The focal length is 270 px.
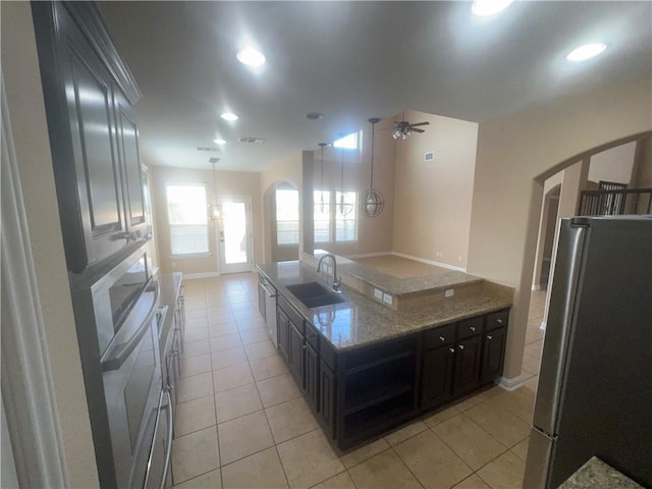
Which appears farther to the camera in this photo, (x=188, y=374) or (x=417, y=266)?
(x=417, y=266)

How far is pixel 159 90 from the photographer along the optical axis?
1992mm

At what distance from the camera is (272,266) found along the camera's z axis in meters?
3.95

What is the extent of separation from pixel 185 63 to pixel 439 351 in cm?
275

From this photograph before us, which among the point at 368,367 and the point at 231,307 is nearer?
the point at 368,367

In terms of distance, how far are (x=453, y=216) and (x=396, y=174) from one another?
2.70 m

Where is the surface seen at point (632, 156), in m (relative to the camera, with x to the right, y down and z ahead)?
(5.73, -1.65, 4.98)

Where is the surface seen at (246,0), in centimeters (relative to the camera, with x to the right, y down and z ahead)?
(-34, -103, 112)

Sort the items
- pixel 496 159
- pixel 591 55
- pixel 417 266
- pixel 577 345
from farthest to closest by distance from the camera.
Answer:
pixel 417 266
pixel 496 159
pixel 591 55
pixel 577 345

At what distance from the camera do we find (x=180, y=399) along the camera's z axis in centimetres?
251

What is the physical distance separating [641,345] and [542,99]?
2072 millimetres

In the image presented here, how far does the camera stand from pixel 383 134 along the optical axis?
28.4ft

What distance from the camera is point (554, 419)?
1050 mm

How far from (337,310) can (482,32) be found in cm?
207

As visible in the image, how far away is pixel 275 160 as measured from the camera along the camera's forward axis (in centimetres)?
508

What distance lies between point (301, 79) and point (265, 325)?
3159mm

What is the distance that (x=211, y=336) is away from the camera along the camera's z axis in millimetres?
3725

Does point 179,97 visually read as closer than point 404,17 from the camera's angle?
No

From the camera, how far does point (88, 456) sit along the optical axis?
74 centimetres

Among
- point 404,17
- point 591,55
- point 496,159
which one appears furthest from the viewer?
point 496,159

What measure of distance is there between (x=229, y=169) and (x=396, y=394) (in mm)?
5933

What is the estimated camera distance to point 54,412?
0.59 metres

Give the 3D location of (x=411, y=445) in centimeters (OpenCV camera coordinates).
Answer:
(65, 153, 203)
